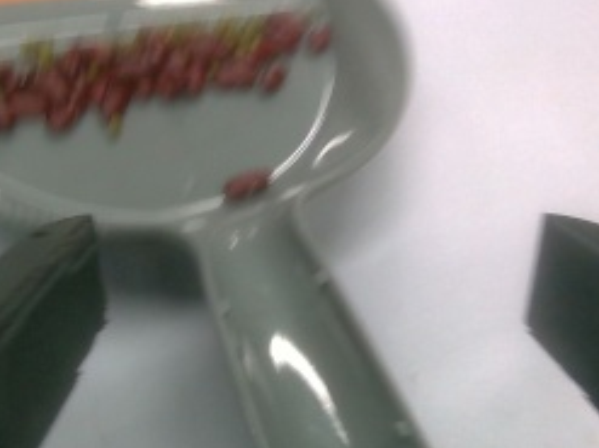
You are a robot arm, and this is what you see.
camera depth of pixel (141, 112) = 172 millimetres
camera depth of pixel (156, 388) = 128 millimetres
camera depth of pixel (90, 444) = 118 millimetres
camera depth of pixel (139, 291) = 140 millimetres
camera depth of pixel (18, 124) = 159 millimetres
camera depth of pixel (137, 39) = 187 millimetres
